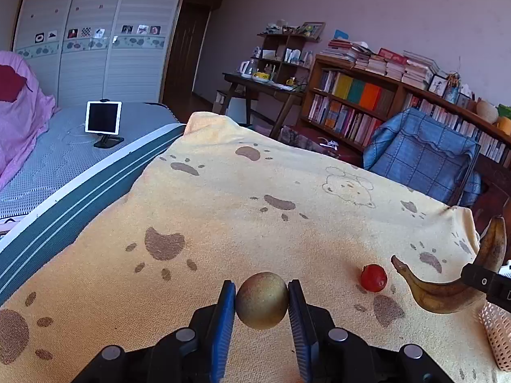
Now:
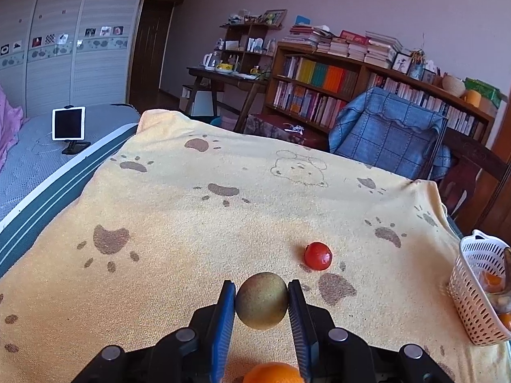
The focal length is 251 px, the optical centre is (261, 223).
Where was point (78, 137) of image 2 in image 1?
[112, 131]
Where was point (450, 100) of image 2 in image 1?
[483, 126]
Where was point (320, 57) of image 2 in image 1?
[357, 73]
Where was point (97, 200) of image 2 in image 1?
[148, 200]
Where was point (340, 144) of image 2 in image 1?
[373, 163]
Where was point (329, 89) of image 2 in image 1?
[364, 106]
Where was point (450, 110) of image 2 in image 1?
[482, 136]
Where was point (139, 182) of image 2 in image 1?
[192, 185]
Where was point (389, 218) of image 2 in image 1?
[430, 243]
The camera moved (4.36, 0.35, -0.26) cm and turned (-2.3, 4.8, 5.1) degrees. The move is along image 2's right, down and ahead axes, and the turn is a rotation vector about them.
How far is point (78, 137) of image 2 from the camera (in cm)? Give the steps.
In image 1: (112, 131)
Lens distortion: too large to triangulate
Depth ≈ 95.8 cm
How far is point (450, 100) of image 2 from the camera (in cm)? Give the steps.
In image 1: (483, 126)
Lens distortion: too large to triangulate
Depth ≈ 88.2 cm
